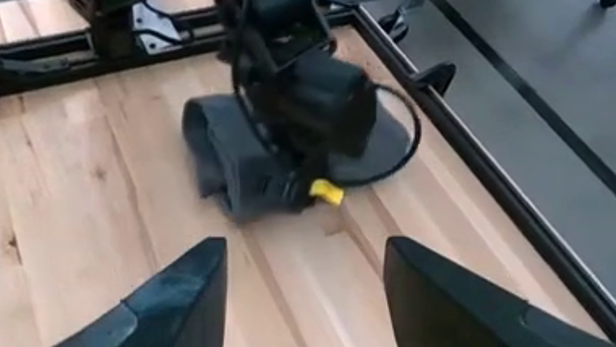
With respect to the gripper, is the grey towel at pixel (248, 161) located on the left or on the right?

left

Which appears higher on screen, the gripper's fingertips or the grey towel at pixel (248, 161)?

the grey towel at pixel (248, 161)

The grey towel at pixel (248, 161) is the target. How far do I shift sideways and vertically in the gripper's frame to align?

left by 2.4 cm and down by 11.7 cm

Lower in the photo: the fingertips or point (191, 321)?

point (191, 321)

